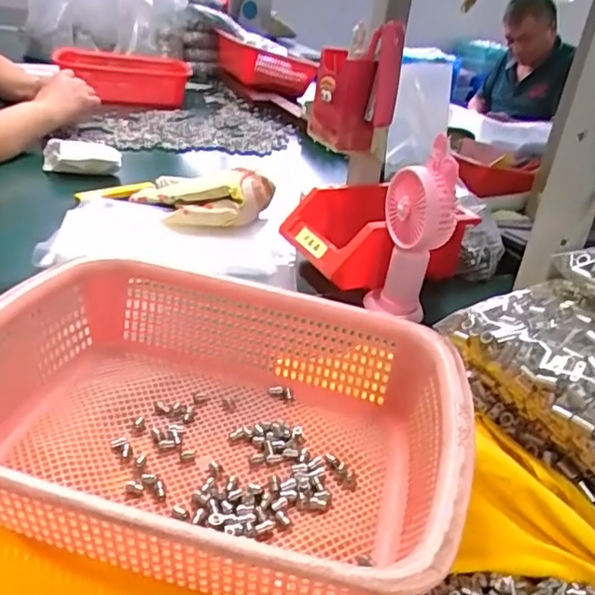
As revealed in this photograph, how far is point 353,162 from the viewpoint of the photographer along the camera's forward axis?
27.66 inches

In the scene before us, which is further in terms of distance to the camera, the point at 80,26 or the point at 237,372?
the point at 80,26

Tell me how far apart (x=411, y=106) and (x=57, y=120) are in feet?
1.911

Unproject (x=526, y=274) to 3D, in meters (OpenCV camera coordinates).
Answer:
(0.189, -0.019, 0.501)

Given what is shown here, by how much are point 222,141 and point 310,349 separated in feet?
2.432

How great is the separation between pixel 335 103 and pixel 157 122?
563mm

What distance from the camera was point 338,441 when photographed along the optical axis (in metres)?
0.422

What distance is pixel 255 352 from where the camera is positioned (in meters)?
0.461

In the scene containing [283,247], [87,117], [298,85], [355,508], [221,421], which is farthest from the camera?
[298,85]

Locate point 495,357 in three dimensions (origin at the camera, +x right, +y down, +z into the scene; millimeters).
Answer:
(137, 41, 420)

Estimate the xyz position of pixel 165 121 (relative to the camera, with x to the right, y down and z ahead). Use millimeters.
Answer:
(-250, -333, 1151)

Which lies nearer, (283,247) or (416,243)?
(416,243)

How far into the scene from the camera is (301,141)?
1.238 metres

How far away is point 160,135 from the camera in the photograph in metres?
1.090

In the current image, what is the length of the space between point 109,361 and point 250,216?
0.300m

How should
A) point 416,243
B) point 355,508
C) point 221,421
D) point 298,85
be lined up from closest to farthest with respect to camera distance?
point 355,508
point 221,421
point 416,243
point 298,85

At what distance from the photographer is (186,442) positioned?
1.326ft

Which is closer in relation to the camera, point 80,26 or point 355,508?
point 355,508

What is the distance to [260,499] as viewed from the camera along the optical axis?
1.198ft

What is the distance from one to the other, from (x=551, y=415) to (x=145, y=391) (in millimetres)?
274

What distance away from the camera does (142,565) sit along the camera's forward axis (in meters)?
0.304

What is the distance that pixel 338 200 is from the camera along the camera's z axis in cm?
69.7

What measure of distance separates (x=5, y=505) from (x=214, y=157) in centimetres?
84.5
